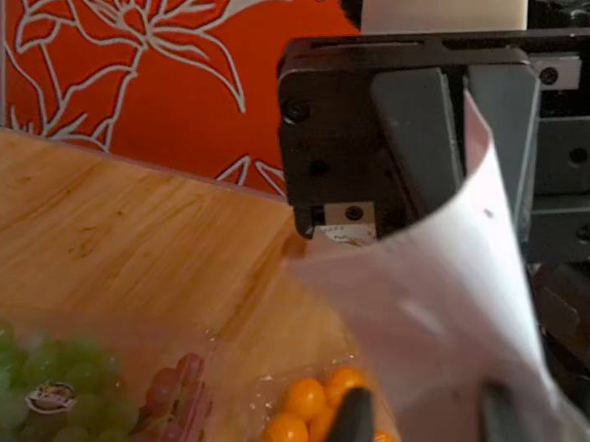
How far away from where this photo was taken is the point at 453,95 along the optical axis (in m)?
0.149

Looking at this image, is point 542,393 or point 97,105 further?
point 97,105

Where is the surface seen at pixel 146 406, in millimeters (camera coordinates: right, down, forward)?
(-84, 101, 401)

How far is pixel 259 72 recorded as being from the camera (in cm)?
78.3

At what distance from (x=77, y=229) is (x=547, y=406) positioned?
24.45 inches

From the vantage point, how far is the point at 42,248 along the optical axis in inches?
24.44

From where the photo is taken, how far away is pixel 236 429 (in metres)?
0.467

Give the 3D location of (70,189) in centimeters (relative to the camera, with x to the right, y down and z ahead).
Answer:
(-24.6, -4.2, 71.6)

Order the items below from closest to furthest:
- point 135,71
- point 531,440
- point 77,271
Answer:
point 531,440
point 77,271
point 135,71

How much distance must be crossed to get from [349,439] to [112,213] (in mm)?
635

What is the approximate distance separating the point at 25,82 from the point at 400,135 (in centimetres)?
86.2

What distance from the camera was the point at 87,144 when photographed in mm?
901

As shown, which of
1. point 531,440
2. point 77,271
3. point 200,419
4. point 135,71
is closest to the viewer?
point 531,440

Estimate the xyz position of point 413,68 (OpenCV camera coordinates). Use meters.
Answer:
(0.035, -0.041, 0.155)

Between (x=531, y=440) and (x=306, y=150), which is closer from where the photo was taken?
(x=531, y=440)

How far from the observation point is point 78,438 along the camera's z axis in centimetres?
37.4

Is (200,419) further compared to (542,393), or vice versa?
(200,419)

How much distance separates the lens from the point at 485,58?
15.0 centimetres

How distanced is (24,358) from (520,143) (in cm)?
35.6

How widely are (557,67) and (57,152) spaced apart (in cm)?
72.5

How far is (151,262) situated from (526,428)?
0.560 metres

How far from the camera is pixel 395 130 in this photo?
0.470ft

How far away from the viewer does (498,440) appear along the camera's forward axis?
0.082m
